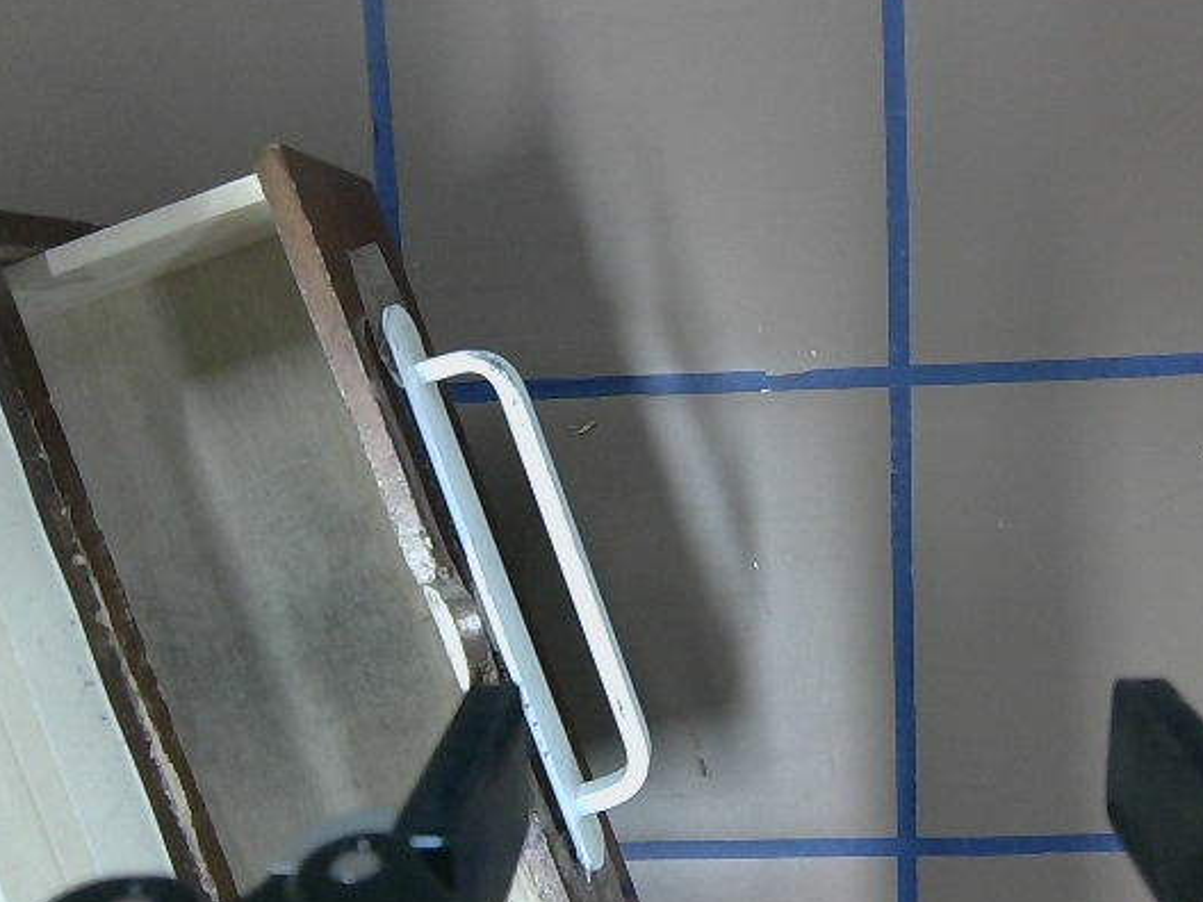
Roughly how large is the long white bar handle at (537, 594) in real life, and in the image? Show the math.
True span ≈ 16.9 cm
Edges: (452, 354), (614, 807)
Span in the image = sqrt((614 - 452)^2 + (807 - 354)^2) = 481 px
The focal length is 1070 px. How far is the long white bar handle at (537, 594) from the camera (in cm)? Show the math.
Distance = focal length * true span / span in the image = 1070 * 16.9 / 481 = 37.6 cm
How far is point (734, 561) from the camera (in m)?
0.520
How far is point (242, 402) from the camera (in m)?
0.432
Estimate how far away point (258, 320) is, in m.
0.423
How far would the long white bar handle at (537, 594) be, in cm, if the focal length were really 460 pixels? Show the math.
Distance = focal length * true span / span in the image = 460 * 16.9 / 481 = 16.2 cm
